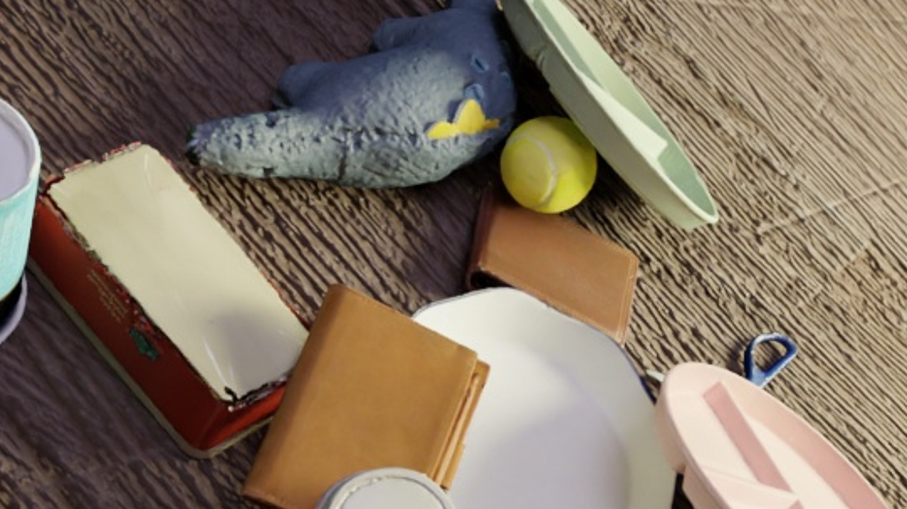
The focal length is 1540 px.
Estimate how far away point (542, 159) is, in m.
1.012
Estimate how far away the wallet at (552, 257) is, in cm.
105.3
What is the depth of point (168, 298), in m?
0.828
